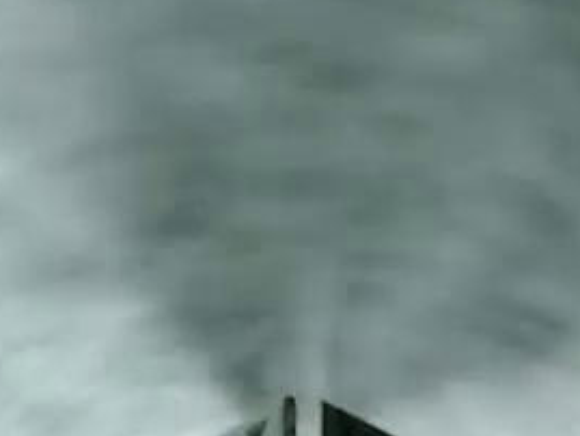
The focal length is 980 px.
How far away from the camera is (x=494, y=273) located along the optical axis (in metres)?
0.11

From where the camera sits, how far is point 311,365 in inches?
4.44

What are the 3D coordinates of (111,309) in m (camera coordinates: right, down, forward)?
(-0.020, 0.010, 0.113)

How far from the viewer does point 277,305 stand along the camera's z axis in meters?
0.11

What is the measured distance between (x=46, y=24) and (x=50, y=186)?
0.056 ft

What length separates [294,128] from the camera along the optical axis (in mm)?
104

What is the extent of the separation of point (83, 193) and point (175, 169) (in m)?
0.01

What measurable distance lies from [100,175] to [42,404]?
3.0cm

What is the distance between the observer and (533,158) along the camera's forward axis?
4.02 inches

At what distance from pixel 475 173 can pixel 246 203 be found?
25 millimetres

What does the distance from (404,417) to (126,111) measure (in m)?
0.05

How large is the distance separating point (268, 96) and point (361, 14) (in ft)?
0.04

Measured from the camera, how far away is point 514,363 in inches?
4.36

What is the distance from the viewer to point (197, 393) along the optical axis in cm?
11.6

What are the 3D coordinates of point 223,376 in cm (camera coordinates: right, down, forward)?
(-0.8, 1.8, 11.5)

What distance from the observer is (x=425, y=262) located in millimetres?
107

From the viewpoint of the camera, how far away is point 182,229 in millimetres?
109

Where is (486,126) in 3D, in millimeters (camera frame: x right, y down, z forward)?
(20, -10, 101)
